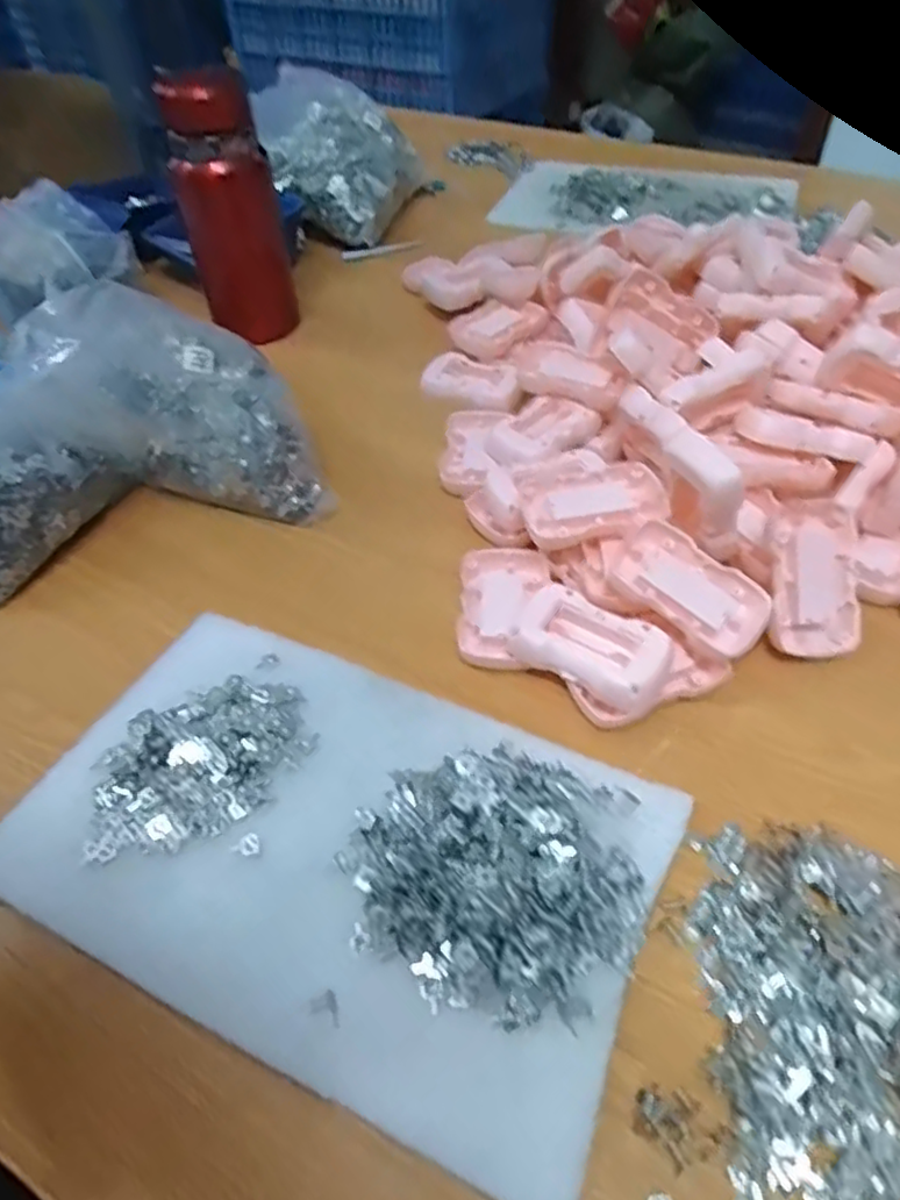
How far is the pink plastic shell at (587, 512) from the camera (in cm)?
46.8
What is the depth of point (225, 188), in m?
0.635
